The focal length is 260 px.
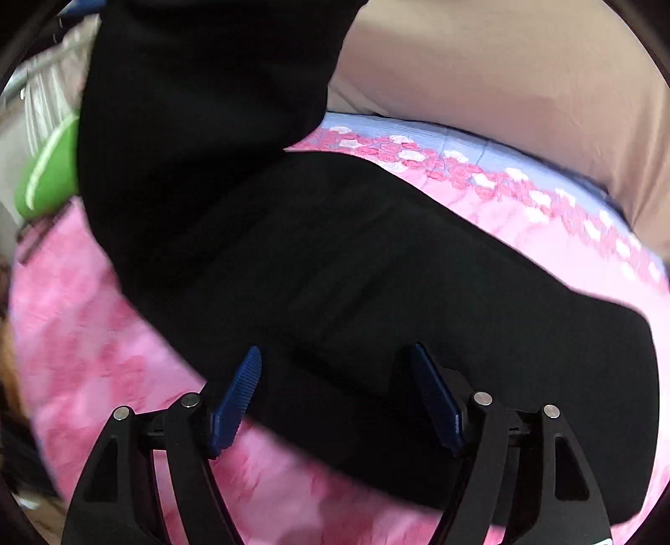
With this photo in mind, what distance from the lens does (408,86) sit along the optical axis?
0.987ft

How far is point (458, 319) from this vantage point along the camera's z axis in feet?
0.42

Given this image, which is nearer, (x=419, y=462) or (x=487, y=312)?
(x=419, y=462)

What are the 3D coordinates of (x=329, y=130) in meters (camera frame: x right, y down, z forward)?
(-0.011, -0.250, 0.377)

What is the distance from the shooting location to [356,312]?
0.441 feet

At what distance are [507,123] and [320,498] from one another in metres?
0.47

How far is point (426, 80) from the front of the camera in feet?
0.90

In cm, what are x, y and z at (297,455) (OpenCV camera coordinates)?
(-1.8, 7.9, 9.8)

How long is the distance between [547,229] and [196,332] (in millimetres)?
343

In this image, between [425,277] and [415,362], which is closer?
[415,362]

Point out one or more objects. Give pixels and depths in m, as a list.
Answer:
- black knit pants [377,293]: 0.141 m

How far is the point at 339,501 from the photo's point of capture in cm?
8.4

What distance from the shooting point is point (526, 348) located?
0.378ft

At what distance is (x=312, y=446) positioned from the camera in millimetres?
99

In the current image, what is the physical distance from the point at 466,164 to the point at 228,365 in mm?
364

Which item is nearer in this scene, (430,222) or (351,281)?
(351,281)

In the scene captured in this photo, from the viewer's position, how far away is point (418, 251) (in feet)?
0.51

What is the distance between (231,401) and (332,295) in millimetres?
80
